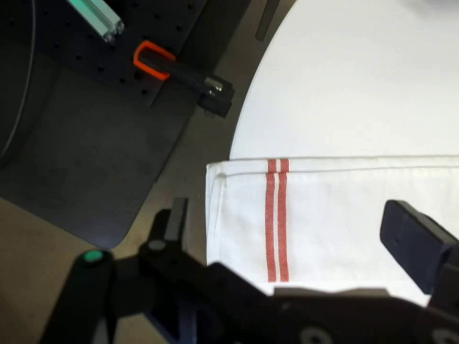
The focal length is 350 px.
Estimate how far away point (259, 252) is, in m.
0.390
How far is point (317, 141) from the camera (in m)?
0.394
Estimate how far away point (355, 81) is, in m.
0.391
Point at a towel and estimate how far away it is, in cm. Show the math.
Pixel: (295, 208)
Opposite edges: (364, 158), (366, 287)
Apparent size = sqrt((366 - 364)^2 + (287 - 158)^2) = 129 px
Real size ≈ 14.6 cm
Distance from the camera = focal length * real size / apparent size = 350 * 14.6 / 129 = 39.6 cm
